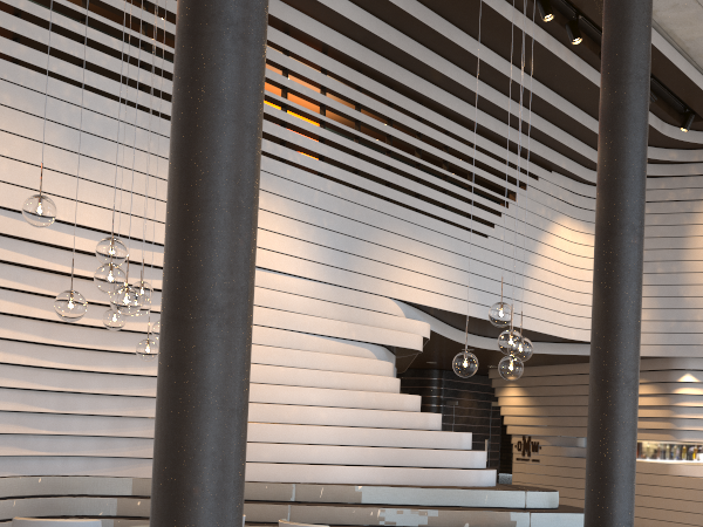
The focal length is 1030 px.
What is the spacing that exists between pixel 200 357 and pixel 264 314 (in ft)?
18.4

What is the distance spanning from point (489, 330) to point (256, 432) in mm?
5961

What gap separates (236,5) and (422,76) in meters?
7.78

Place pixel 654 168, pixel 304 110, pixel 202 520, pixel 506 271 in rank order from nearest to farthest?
1. pixel 202 520
2. pixel 304 110
3. pixel 506 271
4. pixel 654 168

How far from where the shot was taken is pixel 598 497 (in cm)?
752

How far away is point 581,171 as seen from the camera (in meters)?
15.2

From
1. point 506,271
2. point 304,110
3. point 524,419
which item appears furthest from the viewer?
point 524,419

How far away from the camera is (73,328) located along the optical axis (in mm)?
8433

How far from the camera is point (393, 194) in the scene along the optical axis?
37.9ft

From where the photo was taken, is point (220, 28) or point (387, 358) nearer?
point (220, 28)

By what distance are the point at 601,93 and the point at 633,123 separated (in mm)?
381

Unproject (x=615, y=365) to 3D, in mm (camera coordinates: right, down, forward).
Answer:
(1980, 763, 7637)

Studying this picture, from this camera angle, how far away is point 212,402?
13.4 ft

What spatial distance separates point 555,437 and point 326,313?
9.23m

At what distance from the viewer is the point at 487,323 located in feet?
44.7

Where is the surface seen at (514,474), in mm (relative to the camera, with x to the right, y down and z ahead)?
(3101, 3997, 19188)

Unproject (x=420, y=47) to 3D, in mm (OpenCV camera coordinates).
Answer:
(743, -2294, 11428)

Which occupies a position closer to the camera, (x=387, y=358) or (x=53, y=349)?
(x=53, y=349)

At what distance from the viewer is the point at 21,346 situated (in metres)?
8.06

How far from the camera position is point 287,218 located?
33.0 ft

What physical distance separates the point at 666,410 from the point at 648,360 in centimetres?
83

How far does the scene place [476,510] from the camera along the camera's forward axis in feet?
30.2

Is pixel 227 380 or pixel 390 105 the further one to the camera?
pixel 390 105
